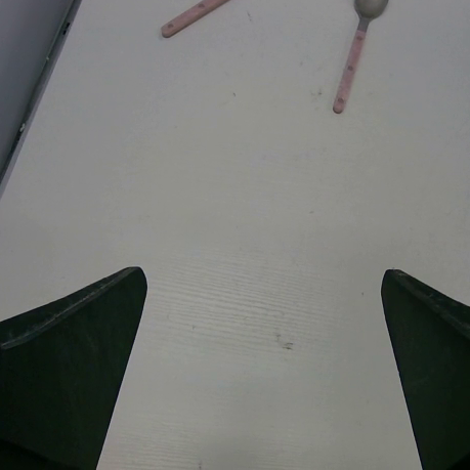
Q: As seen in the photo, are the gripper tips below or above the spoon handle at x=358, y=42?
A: Below
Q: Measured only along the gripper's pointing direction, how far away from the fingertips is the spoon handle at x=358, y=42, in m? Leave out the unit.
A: 0.392
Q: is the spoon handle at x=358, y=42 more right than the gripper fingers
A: Yes
